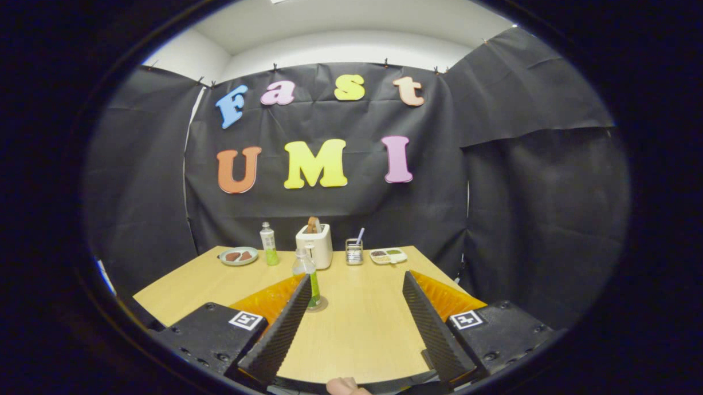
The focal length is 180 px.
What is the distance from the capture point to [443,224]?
3.258 feet

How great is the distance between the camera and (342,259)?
2.617ft

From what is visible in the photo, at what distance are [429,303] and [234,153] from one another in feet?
3.965

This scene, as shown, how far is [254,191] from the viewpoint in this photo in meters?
0.950

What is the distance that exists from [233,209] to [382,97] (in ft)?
3.941

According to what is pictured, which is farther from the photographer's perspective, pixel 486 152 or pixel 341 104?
pixel 341 104

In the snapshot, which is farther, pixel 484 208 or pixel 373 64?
pixel 373 64

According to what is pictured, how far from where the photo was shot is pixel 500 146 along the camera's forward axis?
674 mm

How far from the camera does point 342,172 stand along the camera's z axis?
990 mm

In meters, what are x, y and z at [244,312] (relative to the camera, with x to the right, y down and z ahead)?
(-0.059, 0.070, 0.066)

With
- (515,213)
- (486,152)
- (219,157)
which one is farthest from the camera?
(219,157)

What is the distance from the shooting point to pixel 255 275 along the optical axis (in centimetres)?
58.3

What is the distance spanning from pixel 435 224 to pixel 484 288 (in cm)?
58.9

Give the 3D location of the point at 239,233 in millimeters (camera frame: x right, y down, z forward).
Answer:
(-668, 242, 933)

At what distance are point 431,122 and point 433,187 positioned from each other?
0.472m

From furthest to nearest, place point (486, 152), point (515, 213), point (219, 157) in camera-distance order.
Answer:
point (219, 157) > point (486, 152) > point (515, 213)

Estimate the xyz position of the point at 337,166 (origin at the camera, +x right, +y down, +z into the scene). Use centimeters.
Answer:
(-7.5, -19.1, 99.0)

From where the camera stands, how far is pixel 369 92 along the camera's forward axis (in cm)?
99.6

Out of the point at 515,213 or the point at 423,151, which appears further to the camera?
the point at 423,151

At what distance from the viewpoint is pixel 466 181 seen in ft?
3.185

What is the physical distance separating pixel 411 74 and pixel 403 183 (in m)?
0.949

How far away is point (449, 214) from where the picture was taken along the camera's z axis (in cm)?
98.9

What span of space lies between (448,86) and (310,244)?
1.436 metres
